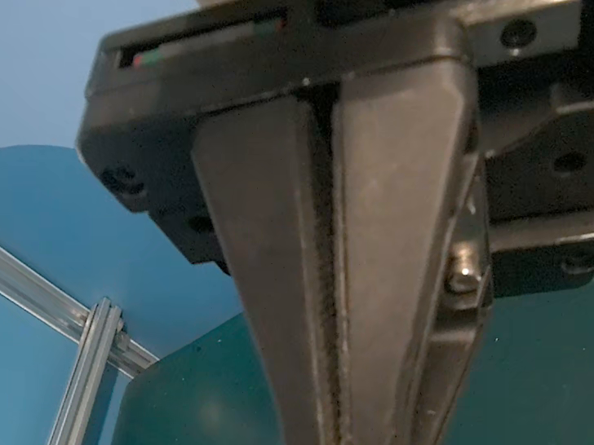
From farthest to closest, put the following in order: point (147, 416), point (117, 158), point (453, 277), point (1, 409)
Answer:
1. point (147, 416)
2. point (1, 409)
3. point (117, 158)
4. point (453, 277)

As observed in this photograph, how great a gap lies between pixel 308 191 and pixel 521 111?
0.043 meters

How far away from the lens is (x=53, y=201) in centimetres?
71.1

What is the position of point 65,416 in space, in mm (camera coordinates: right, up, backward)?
(-287, -231, -694)

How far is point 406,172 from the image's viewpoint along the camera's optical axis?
89 mm

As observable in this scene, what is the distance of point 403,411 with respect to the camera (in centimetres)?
7.9

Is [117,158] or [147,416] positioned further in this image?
[147,416]

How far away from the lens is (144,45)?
0.130m

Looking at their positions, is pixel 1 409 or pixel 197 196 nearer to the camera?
pixel 197 196

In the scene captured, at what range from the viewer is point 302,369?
8.5 cm

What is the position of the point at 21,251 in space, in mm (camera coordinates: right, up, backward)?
(-341, -44, -751)

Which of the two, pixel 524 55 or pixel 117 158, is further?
pixel 117 158

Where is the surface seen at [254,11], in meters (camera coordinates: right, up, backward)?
(-0.007, 0.036, -0.120)

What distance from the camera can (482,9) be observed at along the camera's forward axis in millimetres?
100

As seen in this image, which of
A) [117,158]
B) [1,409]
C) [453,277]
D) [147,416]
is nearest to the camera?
[453,277]

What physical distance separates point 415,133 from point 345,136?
1.2 cm

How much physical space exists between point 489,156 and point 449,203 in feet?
0.082

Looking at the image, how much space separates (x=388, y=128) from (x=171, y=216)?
0.062 m

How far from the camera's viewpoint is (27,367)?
0.726m

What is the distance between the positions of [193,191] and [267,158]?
0.030m

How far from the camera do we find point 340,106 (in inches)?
3.94

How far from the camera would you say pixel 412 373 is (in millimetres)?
81

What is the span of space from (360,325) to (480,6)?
5.6cm
